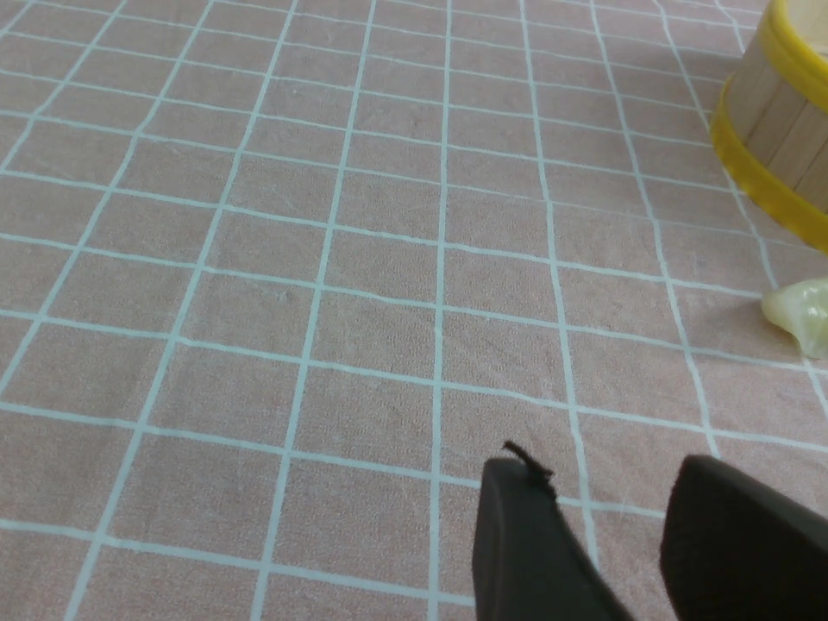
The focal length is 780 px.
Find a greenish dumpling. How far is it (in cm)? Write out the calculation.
Pixel: (810, 311)
Edge pixels: (803, 281), (821, 359)
Apparent size = sqrt((821 - 803)**2 + (359 - 281)**2) = 80 px
Actual size ~ 3.3 cm
Distance from the camera = focal length * actual size / apparent size = 780 * 3.3 / 80 = 32.2 cm
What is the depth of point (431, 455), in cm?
26.2
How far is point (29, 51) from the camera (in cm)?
41.5
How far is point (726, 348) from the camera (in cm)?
31.7
